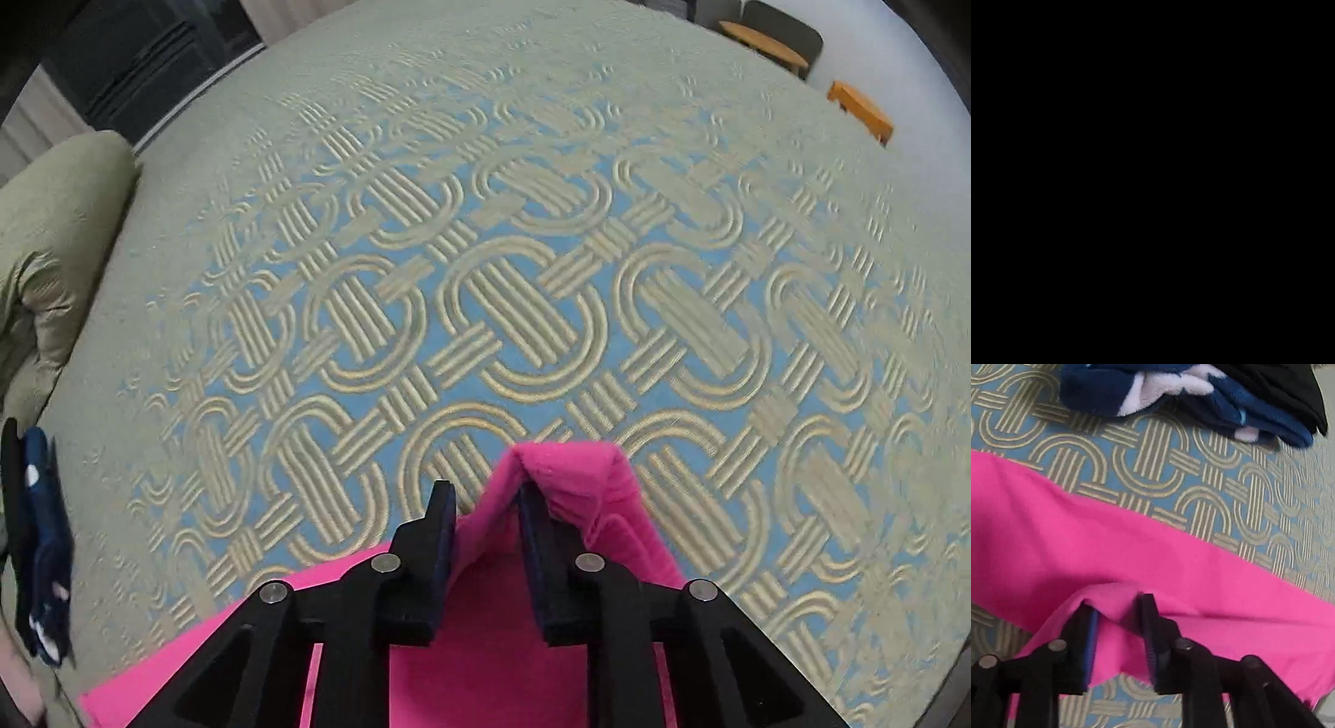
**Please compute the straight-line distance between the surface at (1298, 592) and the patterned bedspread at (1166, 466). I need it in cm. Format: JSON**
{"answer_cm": 22.8}

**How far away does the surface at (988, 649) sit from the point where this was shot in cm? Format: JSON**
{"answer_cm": 13.5}

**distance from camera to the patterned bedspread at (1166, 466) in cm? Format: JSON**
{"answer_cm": 19.4}

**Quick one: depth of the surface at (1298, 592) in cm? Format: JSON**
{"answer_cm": 25.3}

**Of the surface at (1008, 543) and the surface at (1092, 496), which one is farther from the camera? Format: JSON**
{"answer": "surface at (1092, 496)"}

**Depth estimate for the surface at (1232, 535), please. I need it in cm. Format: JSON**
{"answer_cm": 22.0}

